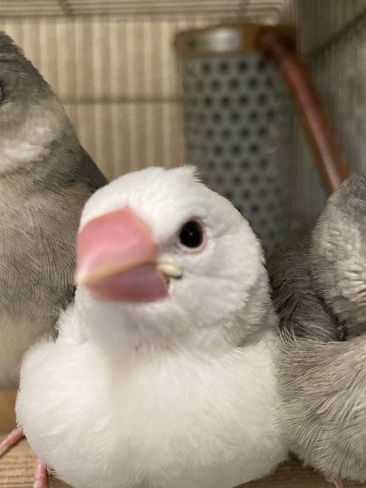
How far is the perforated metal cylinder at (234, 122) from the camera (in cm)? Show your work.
Edge pixels: (262, 25), (265, 248)
True size ≈ 9.7 cm
Size in the image = √((265 - 262)² + (248 - 25)²) = 223 px
Focal length ≈ 520 px
Distance from the camera = focal length · true size / size in the image = 520 · 9.7 / 223 = 22.6 cm
